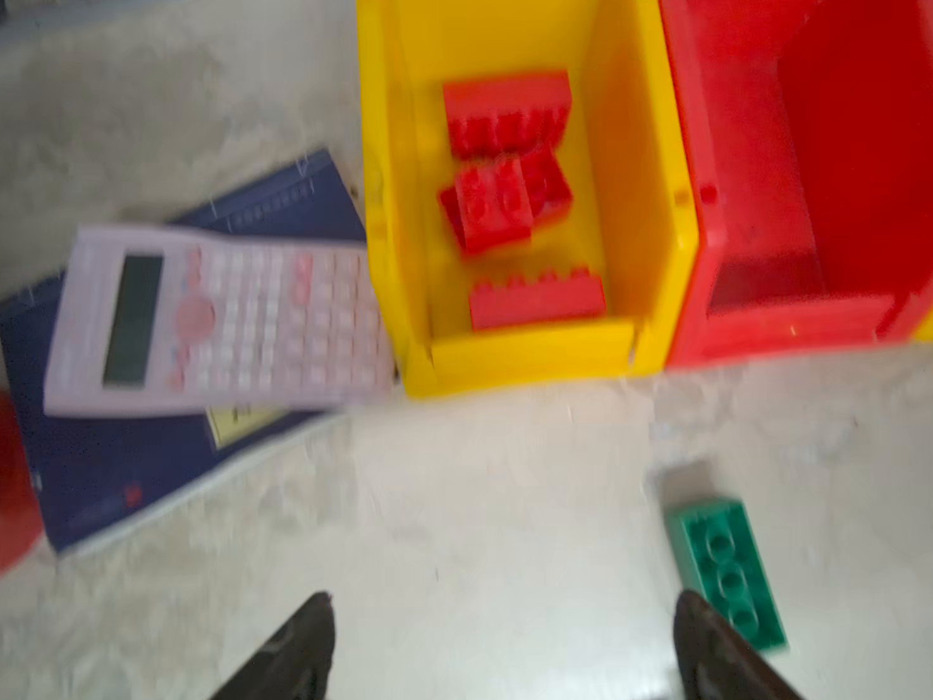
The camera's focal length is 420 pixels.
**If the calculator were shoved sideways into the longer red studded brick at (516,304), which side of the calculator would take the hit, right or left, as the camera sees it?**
Right.

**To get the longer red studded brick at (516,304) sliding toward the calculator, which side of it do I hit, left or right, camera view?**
Right.

